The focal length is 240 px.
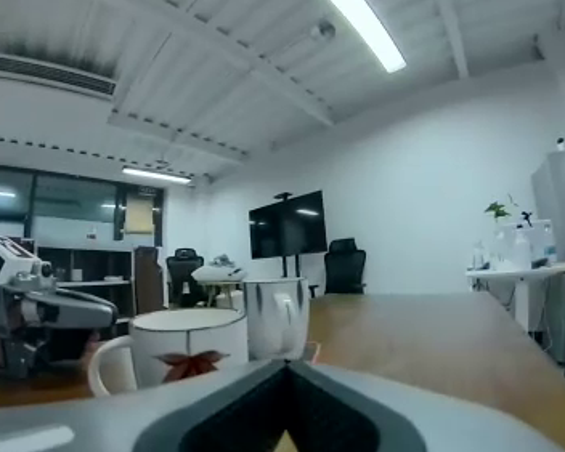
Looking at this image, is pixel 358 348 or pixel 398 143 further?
pixel 398 143

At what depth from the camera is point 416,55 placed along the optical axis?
7.055 feet

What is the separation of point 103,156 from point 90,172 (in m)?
0.39

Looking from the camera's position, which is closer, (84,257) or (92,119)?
(84,257)

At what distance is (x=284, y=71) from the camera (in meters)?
2.52

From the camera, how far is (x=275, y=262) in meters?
3.71

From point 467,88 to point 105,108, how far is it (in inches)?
159.85

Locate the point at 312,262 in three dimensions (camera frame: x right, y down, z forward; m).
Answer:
(0.392, 0.474, 3.132)

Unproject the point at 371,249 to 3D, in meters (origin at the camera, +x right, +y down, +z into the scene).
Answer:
(1.061, 0.270, 2.755)

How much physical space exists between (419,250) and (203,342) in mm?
2727

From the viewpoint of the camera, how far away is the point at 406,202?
252.9cm

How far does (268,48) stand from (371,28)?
1119 mm

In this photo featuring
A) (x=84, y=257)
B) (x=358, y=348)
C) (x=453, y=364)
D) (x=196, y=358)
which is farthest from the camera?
(x=84, y=257)

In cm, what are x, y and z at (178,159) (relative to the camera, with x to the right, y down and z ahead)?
(-197.8, -129.2, 438.8)

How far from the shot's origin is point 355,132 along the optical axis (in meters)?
3.10

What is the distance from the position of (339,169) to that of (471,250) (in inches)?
74.49

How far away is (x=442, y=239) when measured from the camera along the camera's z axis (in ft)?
7.29

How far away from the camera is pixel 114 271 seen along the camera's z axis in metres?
1.86

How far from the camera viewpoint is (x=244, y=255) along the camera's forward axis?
4.29 meters

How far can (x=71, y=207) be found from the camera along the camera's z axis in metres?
3.69

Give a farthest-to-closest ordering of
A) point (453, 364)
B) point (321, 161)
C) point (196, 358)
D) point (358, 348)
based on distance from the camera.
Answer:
point (321, 161)
point (358, 348)
point (453, 364)
point (196, 358)

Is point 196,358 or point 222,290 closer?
point 196,358

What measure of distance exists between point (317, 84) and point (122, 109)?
8.632 ft
